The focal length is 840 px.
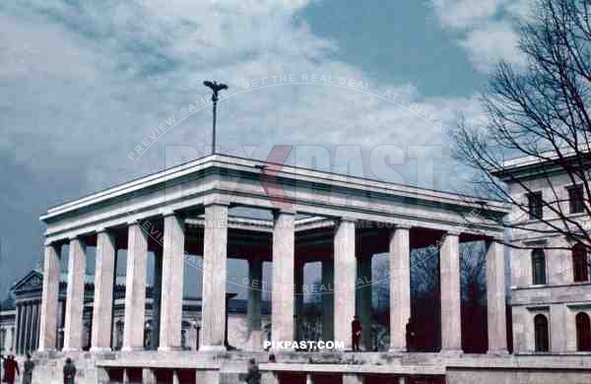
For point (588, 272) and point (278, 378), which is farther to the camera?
point (588, 272)

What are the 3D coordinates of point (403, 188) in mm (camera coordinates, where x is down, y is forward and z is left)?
(-210, 50969, -6557)

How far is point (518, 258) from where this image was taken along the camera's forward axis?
55562 mm

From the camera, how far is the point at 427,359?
137ft

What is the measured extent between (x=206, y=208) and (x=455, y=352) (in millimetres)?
18420

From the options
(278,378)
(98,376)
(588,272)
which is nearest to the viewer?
(278,378)

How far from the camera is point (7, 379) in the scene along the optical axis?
38.5 metres

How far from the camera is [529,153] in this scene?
869 inches

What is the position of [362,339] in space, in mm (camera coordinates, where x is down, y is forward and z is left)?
(10357, 58969, -4745)

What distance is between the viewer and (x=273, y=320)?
146 feet

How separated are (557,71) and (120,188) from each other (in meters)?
34.6

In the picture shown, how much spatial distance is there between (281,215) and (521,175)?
1869 cm

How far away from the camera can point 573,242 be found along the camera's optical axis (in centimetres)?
5434

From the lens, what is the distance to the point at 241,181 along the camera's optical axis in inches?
1750

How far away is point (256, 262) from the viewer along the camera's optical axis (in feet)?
213

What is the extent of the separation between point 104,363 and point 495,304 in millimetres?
26211

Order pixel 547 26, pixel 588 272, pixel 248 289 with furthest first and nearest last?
pixel 248 289, pixel 588 272, pixel 547 26

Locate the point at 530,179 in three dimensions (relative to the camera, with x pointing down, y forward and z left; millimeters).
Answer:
(-748, 50969, -14281)

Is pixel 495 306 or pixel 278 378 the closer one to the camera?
pixel 278 378

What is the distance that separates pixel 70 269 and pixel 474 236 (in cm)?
2755

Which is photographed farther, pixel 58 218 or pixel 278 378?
pixel 58 218

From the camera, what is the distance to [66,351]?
53.8 m

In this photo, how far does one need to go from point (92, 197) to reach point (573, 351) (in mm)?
31522
